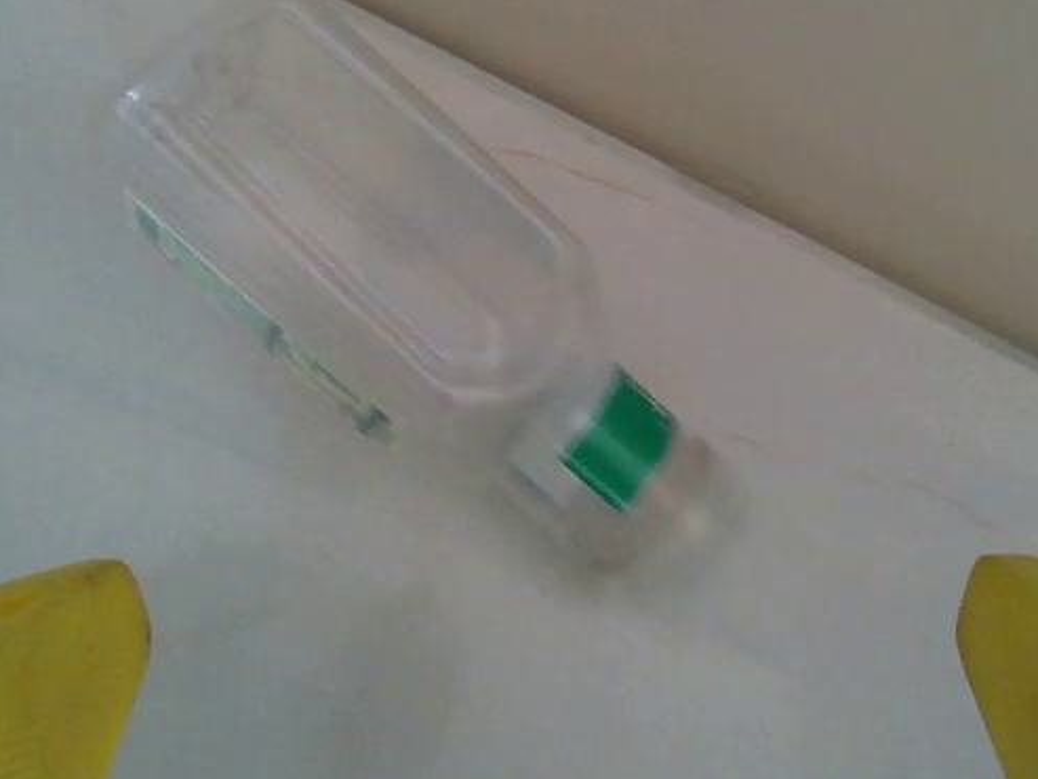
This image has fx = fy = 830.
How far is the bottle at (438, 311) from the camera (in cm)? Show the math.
True size: about 14.8 cm
Opposite edges: (165, 53), (681, 540)
Size in the image = sqrt((681 - 165)^2 + (540 - 53)^2) = 710 px
Distance from the camera = focal length * true size / size in the image = 830 * 14.8 / 710 = 17.3 cm
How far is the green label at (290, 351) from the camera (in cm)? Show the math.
True size: about 7.7 cm
Opposite edges: (135, 217), (390, 438)
Size in the image = sqrt((390 - 135)^2 + (438 - 217)^2) = 337 px
Distance from the camera = focal length * true size / size in the image = 830 * 7.7 / 337 = 19.0 cm
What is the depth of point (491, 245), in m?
0.179
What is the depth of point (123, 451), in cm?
18.5
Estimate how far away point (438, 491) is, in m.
0.207
